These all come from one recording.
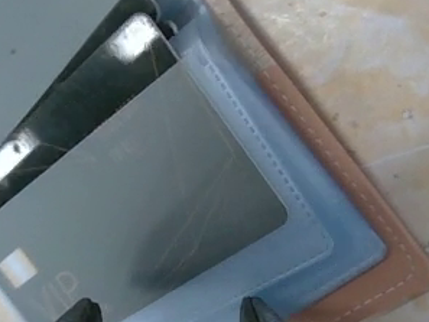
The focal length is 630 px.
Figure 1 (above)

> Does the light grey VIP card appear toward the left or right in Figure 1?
left
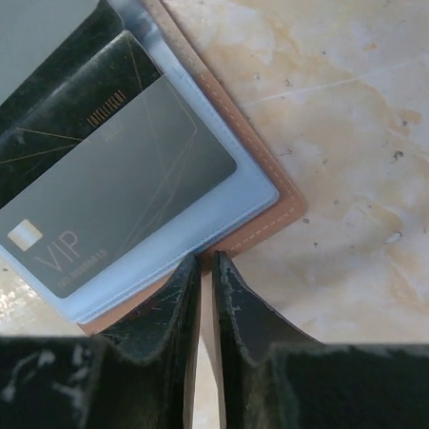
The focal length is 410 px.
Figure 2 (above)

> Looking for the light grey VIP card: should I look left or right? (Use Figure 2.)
left
